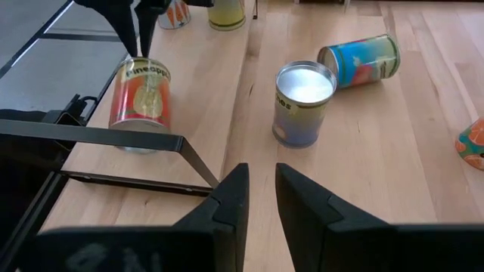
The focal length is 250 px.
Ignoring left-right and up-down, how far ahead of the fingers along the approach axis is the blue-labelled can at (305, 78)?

0.193 m ahead.

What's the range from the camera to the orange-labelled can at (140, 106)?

About 0.267 m.

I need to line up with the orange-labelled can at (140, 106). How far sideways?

Something like 0.121 m left.

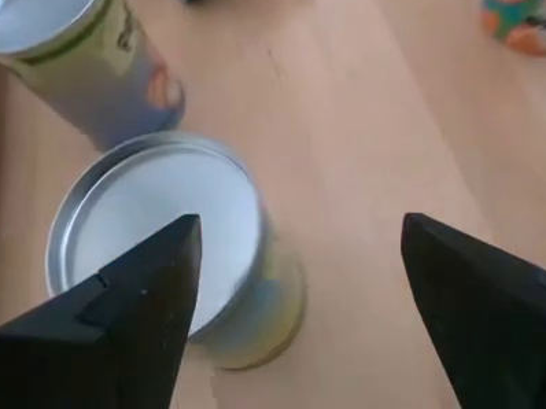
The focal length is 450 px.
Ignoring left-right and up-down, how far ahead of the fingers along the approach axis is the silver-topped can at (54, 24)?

0.102 m ahead.

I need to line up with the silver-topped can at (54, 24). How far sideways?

Something like 0.102 m left.

